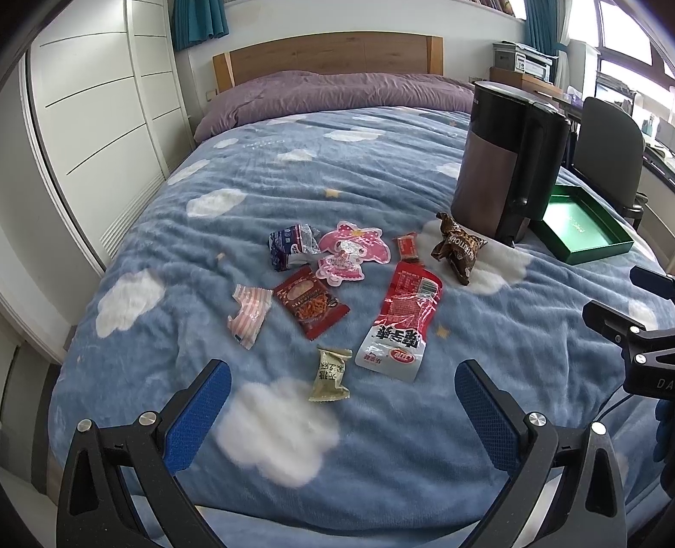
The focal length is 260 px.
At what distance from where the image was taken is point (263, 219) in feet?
1.397

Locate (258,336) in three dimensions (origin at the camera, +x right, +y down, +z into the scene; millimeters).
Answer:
(-89, 69, 281)

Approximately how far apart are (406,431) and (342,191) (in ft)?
1.315

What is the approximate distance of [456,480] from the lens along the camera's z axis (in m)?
0.159

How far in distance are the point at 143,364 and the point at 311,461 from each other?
0.252 m

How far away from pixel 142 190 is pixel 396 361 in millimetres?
1325

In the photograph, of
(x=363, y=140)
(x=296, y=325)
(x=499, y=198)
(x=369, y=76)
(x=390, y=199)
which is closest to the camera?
(x=296, y=325)

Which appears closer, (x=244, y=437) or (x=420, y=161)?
(x=244, y=437)

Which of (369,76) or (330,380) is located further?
(369,76)

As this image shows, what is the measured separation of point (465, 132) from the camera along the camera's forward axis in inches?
30.07

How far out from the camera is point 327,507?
152mm

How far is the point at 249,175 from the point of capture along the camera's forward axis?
58.2cm

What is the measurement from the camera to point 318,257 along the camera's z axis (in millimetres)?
339

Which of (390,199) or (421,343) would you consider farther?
(390,199)

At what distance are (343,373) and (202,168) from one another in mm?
765

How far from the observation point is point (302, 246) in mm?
333

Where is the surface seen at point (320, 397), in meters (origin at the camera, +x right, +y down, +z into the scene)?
(-0.017, 0.115, 0.227)

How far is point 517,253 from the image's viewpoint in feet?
1.033

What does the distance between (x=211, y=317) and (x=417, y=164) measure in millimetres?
512

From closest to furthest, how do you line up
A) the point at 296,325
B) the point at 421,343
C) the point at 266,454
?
1. the point at 266,454
2. the point at 421,343
3. the point at 296,325

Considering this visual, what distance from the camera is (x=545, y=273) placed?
29.2cm

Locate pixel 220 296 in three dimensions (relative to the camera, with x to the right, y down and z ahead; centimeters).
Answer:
(-15.5, 2.9, 32.3)

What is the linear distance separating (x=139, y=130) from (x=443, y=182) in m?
1.357
